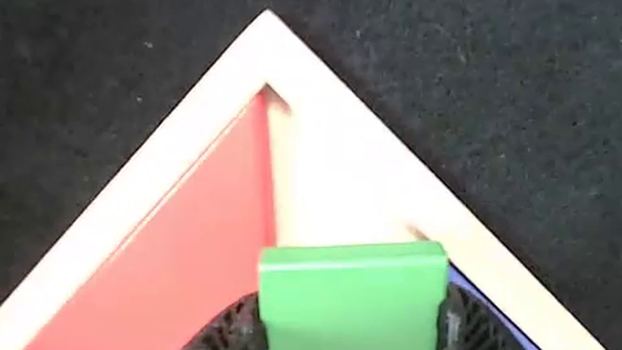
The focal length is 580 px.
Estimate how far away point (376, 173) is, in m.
0.136
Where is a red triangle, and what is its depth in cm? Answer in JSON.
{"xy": [186, 261], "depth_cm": 13.7}
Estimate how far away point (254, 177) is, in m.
0.133
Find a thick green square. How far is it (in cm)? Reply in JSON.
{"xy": [347, 311], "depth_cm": 12.2}
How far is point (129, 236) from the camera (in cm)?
13.5
